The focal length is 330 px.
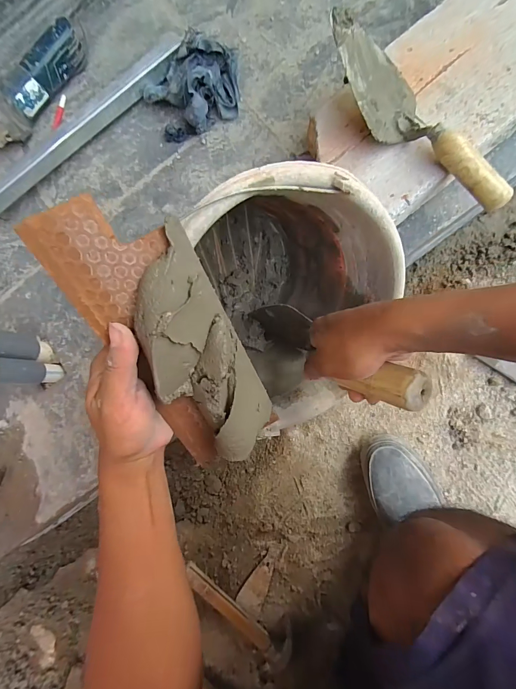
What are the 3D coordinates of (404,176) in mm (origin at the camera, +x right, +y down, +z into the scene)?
(202, -232, 460)

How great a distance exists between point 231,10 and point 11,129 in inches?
18.58

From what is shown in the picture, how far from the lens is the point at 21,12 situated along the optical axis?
2.296ft

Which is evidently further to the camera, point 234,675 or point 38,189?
point 38,189

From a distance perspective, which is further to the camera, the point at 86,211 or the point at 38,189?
the point at 38,189

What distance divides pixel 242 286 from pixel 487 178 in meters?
0.350

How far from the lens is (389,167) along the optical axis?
46.7 centimetres

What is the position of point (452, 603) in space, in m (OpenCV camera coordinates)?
(0.092, 0.122, 0.157)

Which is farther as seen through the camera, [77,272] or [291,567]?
[291,567]

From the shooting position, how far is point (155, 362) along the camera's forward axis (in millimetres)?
224

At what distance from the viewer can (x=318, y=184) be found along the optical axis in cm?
27.8

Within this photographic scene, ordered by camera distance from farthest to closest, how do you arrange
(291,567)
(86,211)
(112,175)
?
1. (112,175)
2. (291,567)
3. (86,211)

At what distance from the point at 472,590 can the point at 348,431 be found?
0.435 m

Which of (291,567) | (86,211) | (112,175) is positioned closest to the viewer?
(86,211)

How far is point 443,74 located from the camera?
1.538ft

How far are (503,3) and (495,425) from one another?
61.9 centimetres

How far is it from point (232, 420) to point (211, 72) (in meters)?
0.596

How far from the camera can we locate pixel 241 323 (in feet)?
1.627

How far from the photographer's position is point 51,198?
25.50 inches

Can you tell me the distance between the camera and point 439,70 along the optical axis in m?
0.473

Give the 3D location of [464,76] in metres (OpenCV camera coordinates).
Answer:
(0.289, -0.373, 0.463)

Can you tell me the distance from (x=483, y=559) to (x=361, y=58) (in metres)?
0.539

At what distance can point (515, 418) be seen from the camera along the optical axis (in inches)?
21.52
